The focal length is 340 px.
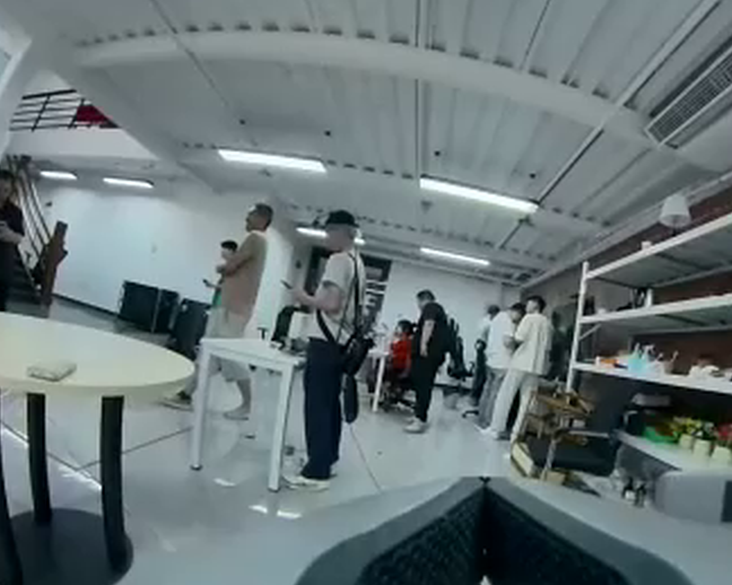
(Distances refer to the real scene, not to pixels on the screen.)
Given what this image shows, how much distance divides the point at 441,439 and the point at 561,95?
3.427 metres

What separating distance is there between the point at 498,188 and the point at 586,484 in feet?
11.041

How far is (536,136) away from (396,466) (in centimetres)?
309.1

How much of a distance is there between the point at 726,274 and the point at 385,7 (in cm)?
303.9

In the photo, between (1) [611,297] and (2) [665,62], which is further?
(1) [611,297]

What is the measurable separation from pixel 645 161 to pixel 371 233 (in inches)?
175.17

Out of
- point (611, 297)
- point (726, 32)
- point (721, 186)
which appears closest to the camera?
point (726, 32)

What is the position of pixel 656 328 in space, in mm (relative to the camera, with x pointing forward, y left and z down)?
(2176, -2415, 306)

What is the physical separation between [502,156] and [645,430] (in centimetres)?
283.6

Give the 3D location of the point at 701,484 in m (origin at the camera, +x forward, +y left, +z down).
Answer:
(0.083, -0.131, 0.083)

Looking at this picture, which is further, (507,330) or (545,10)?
(507,330)

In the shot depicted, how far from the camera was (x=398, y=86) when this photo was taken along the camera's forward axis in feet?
8.784

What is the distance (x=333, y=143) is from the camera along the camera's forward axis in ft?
12.898

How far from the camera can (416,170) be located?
403.5 centimetres

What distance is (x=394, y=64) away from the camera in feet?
7.205

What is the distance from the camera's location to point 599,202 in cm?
329.2

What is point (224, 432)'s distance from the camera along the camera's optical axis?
2770mm

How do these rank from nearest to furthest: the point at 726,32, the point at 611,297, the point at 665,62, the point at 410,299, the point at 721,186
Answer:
the point at 726,32 → the point at 665,62 → the point at 721,186 → the point at 611,297 → the point at 410,299

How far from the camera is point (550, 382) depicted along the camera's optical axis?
3.867 metres

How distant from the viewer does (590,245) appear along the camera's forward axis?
4081 millimetres

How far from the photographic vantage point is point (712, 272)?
1.665 metres

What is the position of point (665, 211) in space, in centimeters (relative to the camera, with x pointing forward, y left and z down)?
(167.4, -195.5, -59.6)
